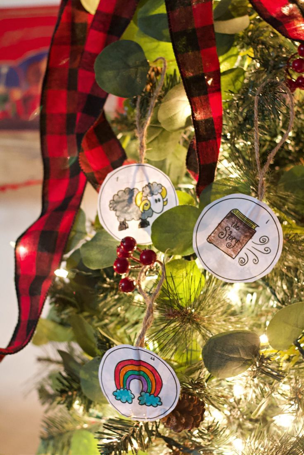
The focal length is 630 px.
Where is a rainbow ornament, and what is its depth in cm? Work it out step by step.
Location: (144, 378)
Opposite edges: (115, 367), (162, 403)
Size in the image = √((162 − 115)² + (403 − 367)²) = 59 px
Physical size ≈ 4.4 cm
Depth = focal length × physical size ÷ size in the image = 630 × 4.4 ÷ 59 = 47.0 cm
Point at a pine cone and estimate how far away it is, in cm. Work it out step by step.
Location: (185, 413)
Opposite edges: (167, 428), (202, 399)
Size in the image = √((202 − 167)² + (428 − 399)²) = 45 px
Physical size ≈ 3.5 cm
Depth = focal length × physical size ÷ size in the image = 630 × 3.5 ÷ 45 = 49.0 cm
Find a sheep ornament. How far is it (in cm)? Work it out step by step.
Location: (138, 204)
Opposite edges: (115, 214), (166, 193)
Size in the image = √((166 − 115)² + (214 − 193)²) = 55 px
Physical size ≈ 4.6 cm
Depth = focal length × physical size ÷ size in the image = 630 × 4.6 ÷ 55 = 52.7 cm
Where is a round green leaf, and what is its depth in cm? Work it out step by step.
Location: (122, 69)
Opposite edges: (120, 40), (123, 97)
Size in the image = √((123 − 120)² + (97 − 40)²) = 57 px
Physical size ≈ 4.7 cm
Depth = focal length × physical size ÷ size in the image = 630 × 4.7 ÷ 57 = 51.9 cm
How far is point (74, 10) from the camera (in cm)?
60.3
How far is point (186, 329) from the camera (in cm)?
50.7
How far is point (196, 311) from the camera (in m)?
0.506
